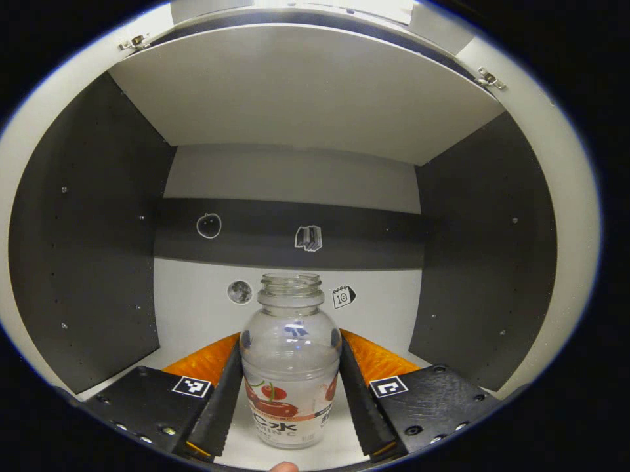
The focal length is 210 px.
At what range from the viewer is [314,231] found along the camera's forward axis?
12.62 inches

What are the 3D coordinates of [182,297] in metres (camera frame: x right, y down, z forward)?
(-0.207, 0.111, 0.274)

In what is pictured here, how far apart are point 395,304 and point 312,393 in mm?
288

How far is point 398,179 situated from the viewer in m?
0.359

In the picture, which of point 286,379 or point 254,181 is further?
point 254,181

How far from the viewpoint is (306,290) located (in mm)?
113

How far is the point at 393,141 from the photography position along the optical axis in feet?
0.949

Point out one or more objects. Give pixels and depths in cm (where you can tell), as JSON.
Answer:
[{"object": "cabinet", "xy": [83, 236]}, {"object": "bottle", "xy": [291, 367], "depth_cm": 8.7}, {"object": "pale shelf", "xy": [188, 314], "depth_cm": 27.3}]

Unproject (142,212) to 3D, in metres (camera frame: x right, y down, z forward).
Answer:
(-0.243, -0.040, 0.227)

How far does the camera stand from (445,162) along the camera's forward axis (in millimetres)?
287

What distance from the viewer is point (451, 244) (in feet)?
0.921

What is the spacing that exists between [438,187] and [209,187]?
377 mm

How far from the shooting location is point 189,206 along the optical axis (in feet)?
0.933

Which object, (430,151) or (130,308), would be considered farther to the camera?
(430,151)

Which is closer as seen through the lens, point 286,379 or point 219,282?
point 286,379

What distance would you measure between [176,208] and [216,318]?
0.679 ft

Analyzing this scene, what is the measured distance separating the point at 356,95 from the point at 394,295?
1.138 ft

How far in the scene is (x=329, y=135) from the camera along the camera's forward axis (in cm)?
28.7
